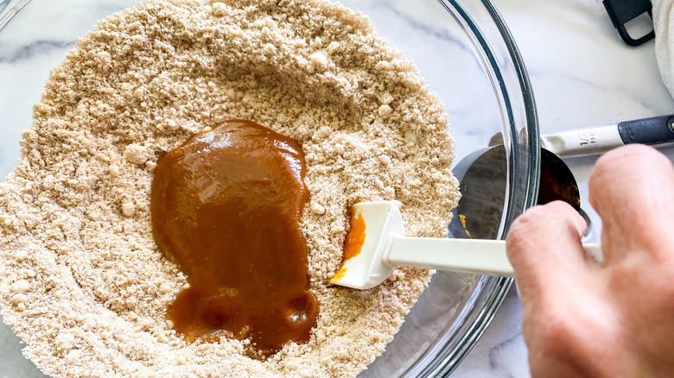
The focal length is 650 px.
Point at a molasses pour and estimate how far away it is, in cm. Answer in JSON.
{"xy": [237, 236], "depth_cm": 37.2}
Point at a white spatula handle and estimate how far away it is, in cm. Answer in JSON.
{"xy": [460, 255], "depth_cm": 29.8}
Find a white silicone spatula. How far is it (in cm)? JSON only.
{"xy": [419, 251], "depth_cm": 32.3}
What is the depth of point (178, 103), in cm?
38.9
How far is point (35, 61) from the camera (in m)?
0.408
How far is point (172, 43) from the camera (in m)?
0.388
